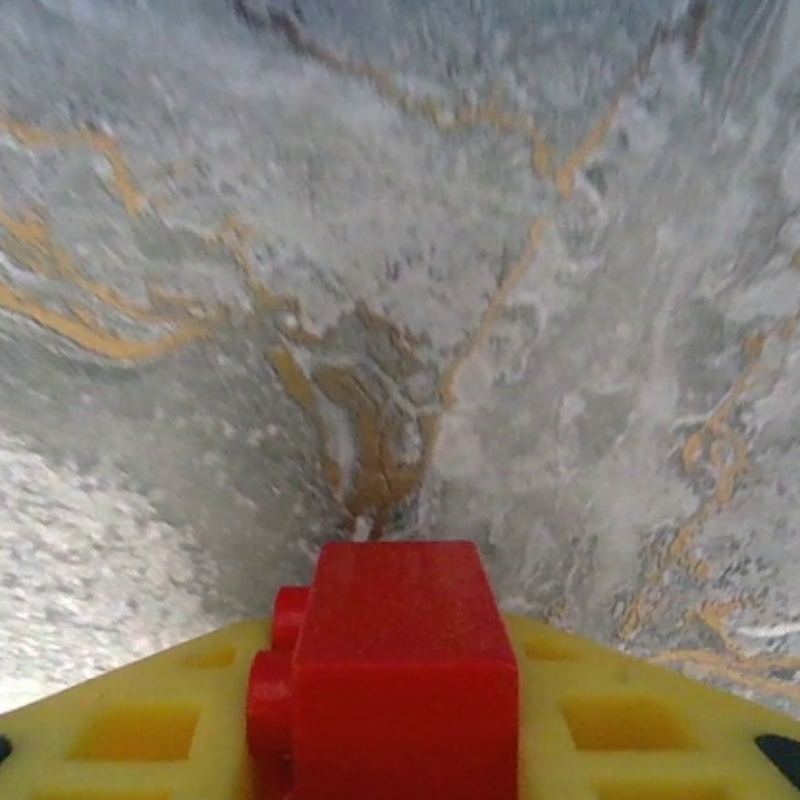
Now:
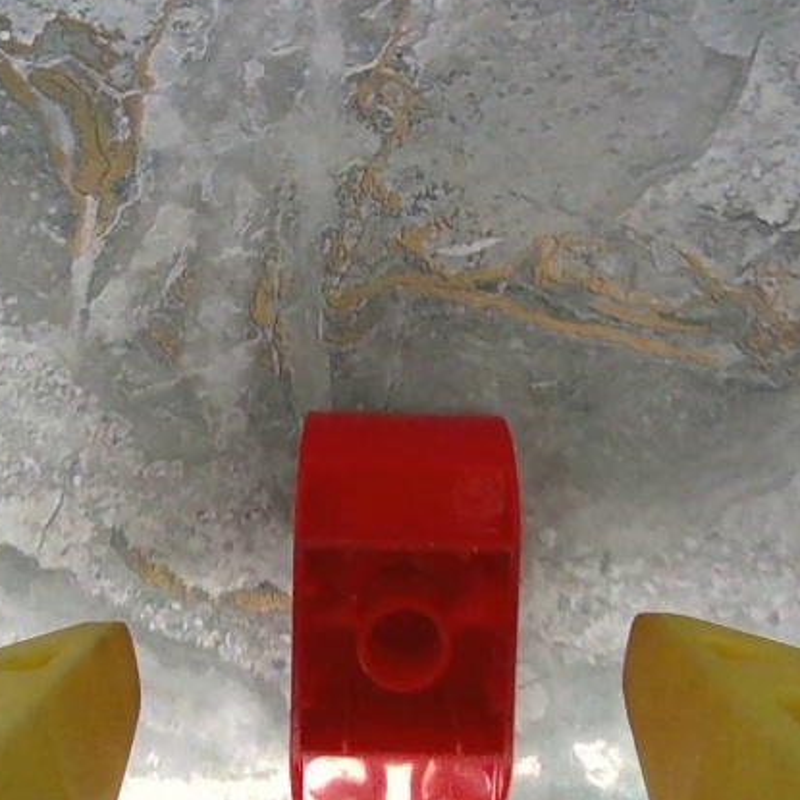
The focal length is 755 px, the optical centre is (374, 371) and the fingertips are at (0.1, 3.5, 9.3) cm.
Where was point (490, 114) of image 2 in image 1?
out of view
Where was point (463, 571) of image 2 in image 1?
out of view
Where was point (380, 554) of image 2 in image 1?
out of view
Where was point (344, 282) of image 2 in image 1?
[629, 650]
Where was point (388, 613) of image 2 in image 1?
out of view
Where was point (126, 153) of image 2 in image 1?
[411, 476]
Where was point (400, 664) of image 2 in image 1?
out of view
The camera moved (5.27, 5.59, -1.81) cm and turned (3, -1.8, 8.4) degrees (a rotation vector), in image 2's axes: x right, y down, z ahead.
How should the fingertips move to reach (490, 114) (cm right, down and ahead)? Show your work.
In image 1: out of view, so can't triangulate
Estimated depth ~ 12.5 cm
Right of the camera = (x - centre x) * depth / focal length = (490 - 374) * 12.5 / 755 = 1.9 cm
Down from the camera = (y - centre y) * depth / focal length = (114 - 371) * 12.5 / 755 = -4.3 cm
From the fingertips = (right, down, depth) - fingertips = (1.9, -4.3, 12.5) - (0.1, 3.5, 9.3) = (1.8, -7.8, 3.2) cm
Between the fingers? no
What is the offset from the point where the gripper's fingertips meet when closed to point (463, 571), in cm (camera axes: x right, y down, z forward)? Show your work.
In image 1: out of view, so can't triangulate
Estimated depth ~ 9.7 cm
Right of the camera = (x - centre x) * depth / focal length = (463 - 374) * 9.7 / 755 = 1.1 cm
Down from the camera = (y - centre y) * depth / focal length = (571 - 371) * 9.7 / 755 = 2.6 cm
From the fingertips = (right, down, depth) - fingertips = (1.1, 2.6, 9.7) - (0.1, 3.5, 9.3) = (1.0, -0.9, 0.4) cm
Between the fingers? maybe
